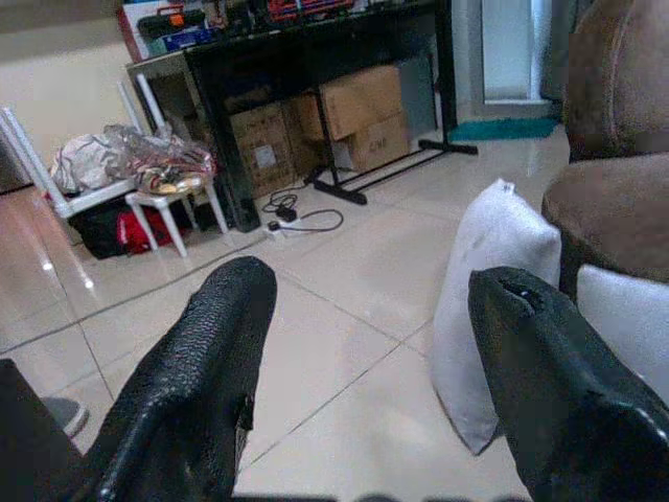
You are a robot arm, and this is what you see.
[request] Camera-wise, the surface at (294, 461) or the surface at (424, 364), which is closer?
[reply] surface at (294, 461)
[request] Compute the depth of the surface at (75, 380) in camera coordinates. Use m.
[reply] 1.107
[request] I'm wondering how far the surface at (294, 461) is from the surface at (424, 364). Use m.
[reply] 0.333
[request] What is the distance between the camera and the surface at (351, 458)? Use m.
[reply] 0.771
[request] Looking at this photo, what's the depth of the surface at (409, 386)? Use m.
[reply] 0.883
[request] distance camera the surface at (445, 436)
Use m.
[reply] 0.771
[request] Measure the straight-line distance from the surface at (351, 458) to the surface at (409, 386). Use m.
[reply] 0.191
